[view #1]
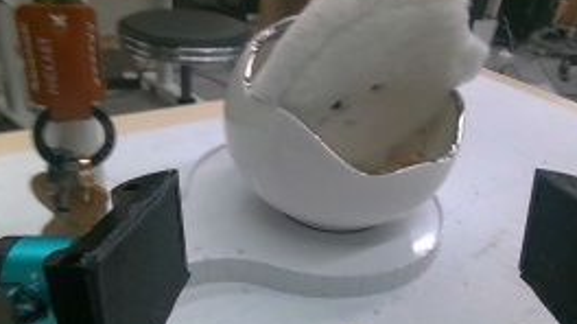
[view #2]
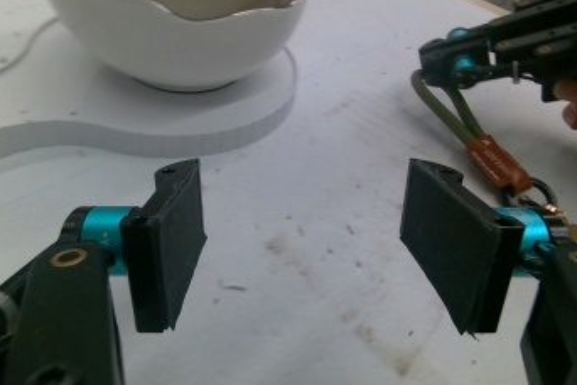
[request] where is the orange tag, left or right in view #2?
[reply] Right.
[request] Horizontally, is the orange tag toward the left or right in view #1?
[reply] Left.
